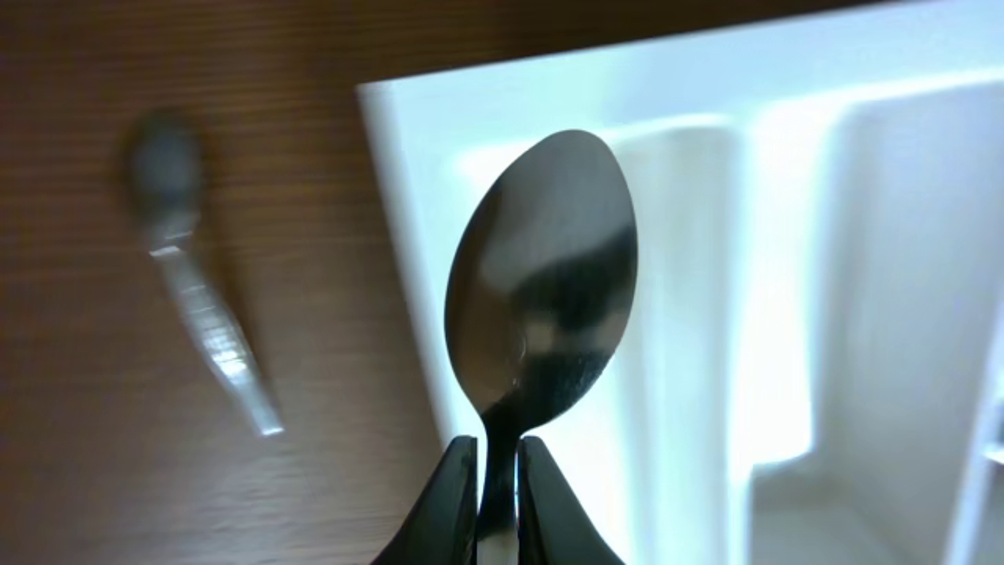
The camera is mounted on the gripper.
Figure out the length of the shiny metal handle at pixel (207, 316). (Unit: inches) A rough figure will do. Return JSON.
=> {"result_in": 3}
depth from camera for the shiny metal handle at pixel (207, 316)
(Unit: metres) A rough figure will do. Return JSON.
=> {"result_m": 0.20}
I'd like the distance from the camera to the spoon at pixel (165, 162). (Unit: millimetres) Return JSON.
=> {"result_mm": 175}
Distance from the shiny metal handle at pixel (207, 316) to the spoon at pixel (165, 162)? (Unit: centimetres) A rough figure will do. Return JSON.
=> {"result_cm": 6}
